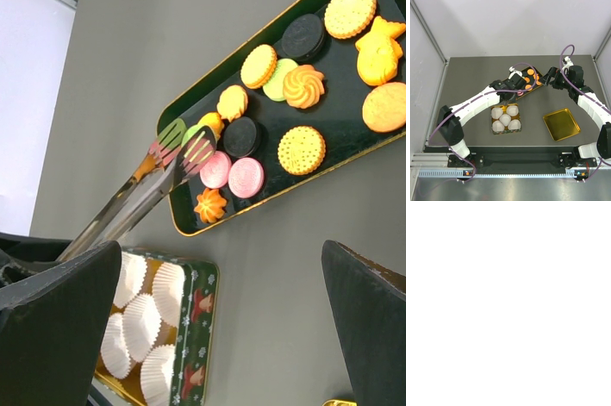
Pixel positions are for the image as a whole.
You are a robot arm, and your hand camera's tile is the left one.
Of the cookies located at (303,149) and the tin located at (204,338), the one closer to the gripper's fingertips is the cookies.
